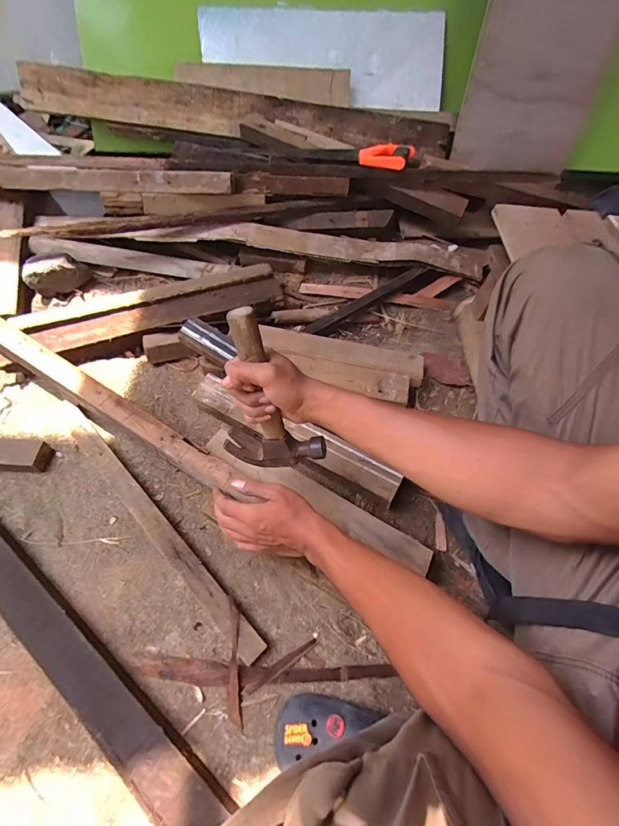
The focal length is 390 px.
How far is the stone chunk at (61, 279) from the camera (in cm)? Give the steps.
Edge pixels: (21, 277), (92, 274)
True span ≈ 15.6 cm
Span in pixels = √((92 − 21)² + (277 − 274)²) = 71 px
Depth = focal length × true span / span in pixels = 390 × 15.6 / 71 = 85.7 cm
